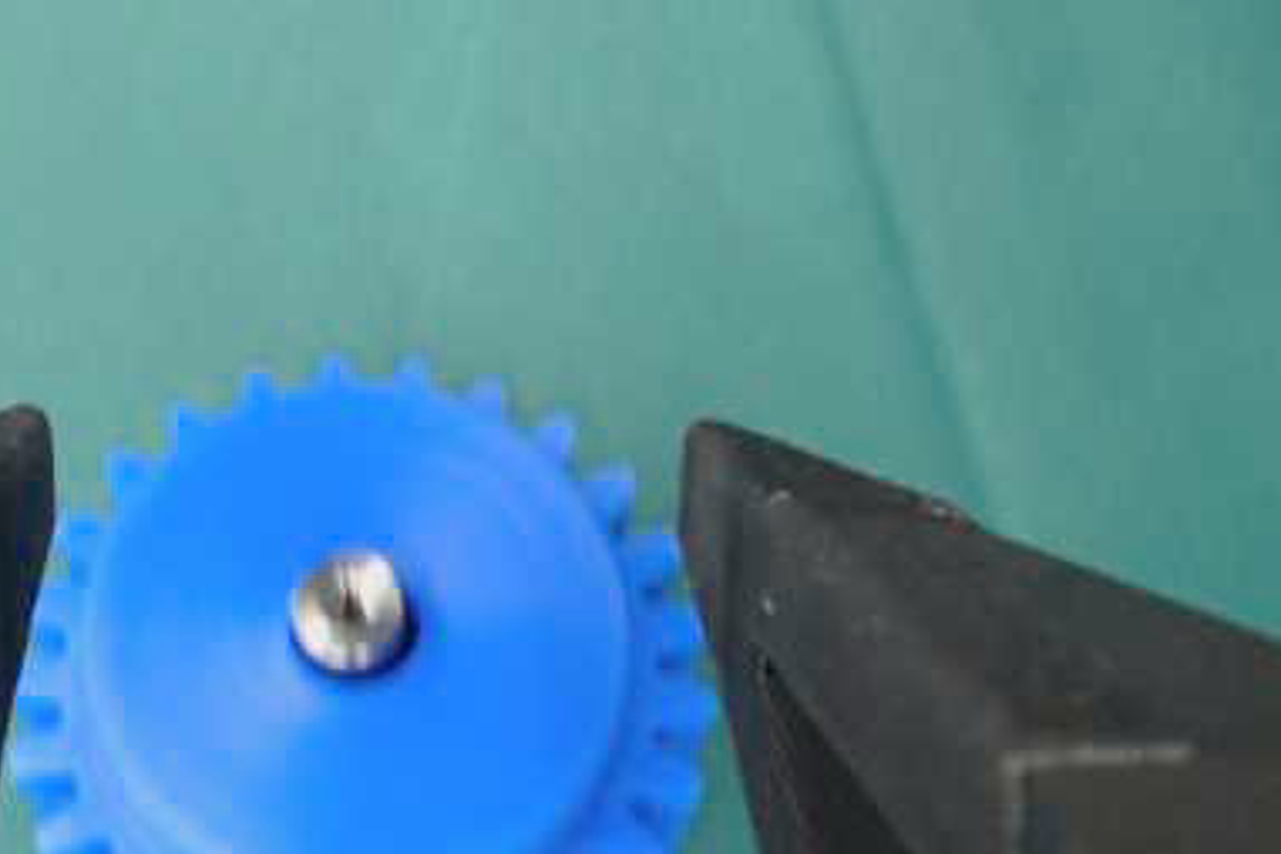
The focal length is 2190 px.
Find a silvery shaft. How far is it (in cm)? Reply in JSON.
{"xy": [351, 613], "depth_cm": 22.8}
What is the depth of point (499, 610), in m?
0.231
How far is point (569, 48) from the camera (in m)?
0.315
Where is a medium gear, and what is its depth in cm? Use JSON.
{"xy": [364, 714], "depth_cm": 22.6}
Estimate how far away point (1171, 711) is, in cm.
10.1
